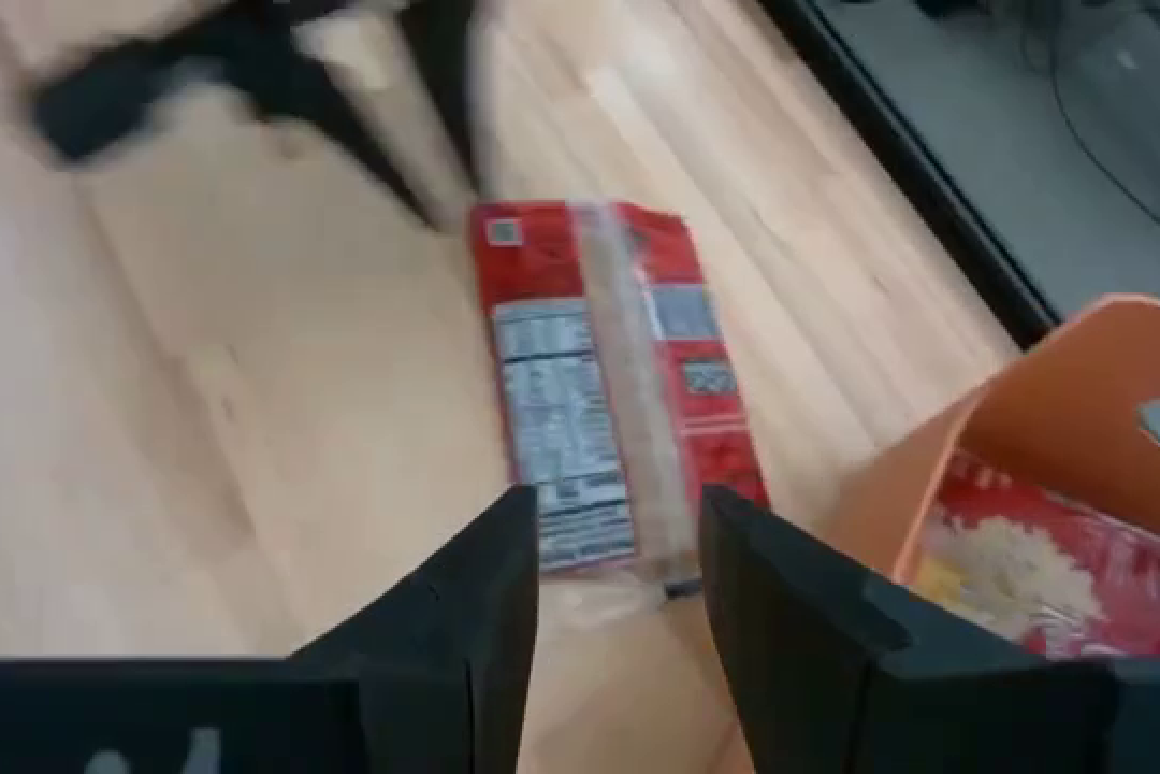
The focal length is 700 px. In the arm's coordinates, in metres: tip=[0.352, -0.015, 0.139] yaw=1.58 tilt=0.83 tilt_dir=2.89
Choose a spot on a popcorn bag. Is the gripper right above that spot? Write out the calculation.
Popcorn bag: pixel (1025, 512)
Spot straight below the gripper: (471, 623)
Gap right in the image ~ 0.196 m
Gap up in the image ~ 0.038 m
Image right, in the arm's axes = (cos(yaw), sin(yaw)) = (cos(1.58), sin(1.58)) = (-0.009, 1.000)
Image up, in the arm's axes = (-sin(yaw), cos(yaw)) = (-1.000, -0.009)
Move = gap right * image right + gap up * image up = 0.196 * (-0.009, 1.000) + 0.038 * (-1.000, -0.009) = (-0.040, 0.196) m
Target = tip + move = (0.352, -0.015) + (-0.040, 0.196) = (0.312, 0.181) m
Distance to move = sqrt((-0.040)**2 + 0.196**2) = 0.200 m
Lined up (within 0.02 m)? 0.200 >= 0.02, so no
